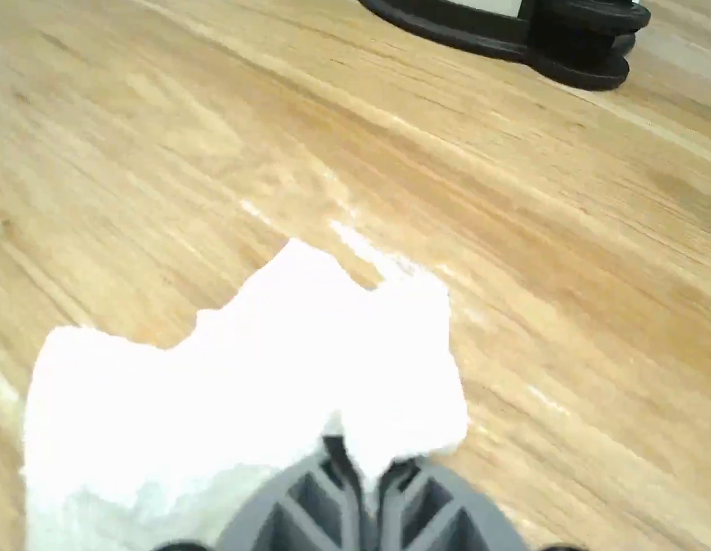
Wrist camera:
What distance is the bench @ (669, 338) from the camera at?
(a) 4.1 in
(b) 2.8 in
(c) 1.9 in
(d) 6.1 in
(d) 6.1 in
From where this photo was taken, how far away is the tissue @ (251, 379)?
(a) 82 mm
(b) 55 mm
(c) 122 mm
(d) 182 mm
(c) 122 mm
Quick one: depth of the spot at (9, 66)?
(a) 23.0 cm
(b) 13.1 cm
(a) 23.0 cm
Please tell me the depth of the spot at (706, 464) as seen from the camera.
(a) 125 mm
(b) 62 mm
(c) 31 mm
(a) 125 mm
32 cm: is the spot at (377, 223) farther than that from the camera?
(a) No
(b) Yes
(a) No
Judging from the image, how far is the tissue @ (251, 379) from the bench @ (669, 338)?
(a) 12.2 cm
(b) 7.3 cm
(a) 12.2 cm
